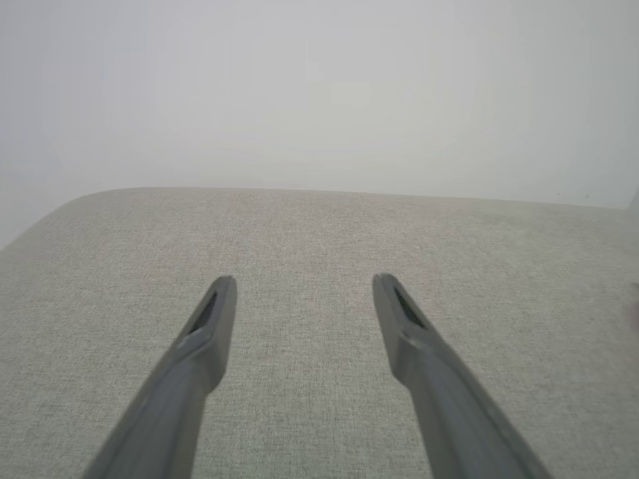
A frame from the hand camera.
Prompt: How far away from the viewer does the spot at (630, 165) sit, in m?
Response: 0.677 m

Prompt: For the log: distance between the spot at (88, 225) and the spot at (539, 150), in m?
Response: 0.740 m

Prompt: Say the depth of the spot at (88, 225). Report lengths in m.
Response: 0.390 m

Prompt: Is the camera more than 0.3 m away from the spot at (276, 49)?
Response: yes

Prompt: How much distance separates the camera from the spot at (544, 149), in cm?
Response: 64.8 cm

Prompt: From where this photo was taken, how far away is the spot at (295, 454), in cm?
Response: 19.2 cm

